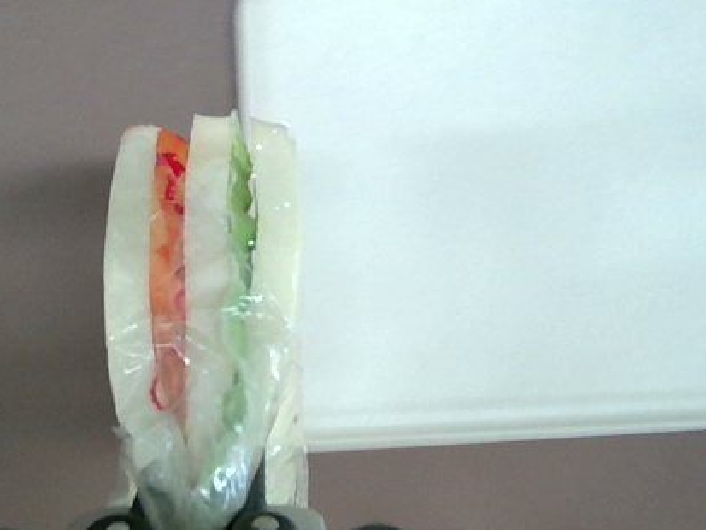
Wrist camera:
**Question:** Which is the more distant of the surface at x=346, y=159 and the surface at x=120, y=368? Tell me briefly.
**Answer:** The surface at x=346, y=159 is deeper.

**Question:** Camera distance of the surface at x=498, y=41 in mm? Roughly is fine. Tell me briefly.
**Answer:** I'd estimate 346 mm.

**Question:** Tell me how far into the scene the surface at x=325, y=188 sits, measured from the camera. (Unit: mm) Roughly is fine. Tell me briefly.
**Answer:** It's 351 mm away.

